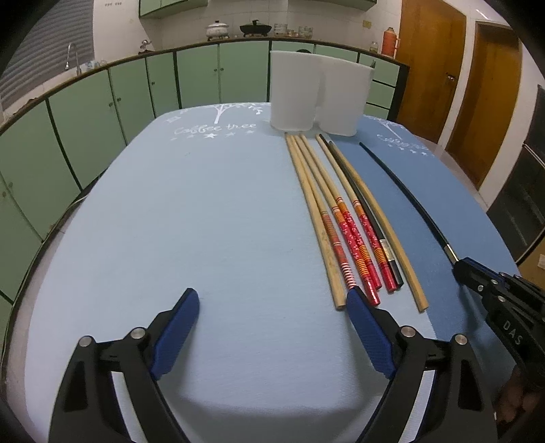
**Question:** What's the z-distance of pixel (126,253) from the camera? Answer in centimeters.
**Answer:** I'd say 13.6 cm.

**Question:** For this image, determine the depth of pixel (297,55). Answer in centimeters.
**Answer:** I'd estimate 19.5 cm.

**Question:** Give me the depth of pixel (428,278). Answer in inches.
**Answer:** Estimated at 5.2 in.

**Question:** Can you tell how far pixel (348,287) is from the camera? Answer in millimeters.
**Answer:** It's roughly 125 mm from the lens.

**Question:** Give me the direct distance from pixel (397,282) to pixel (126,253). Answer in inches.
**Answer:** Approximately 8.1 in.

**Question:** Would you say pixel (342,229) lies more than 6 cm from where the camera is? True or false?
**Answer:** True.

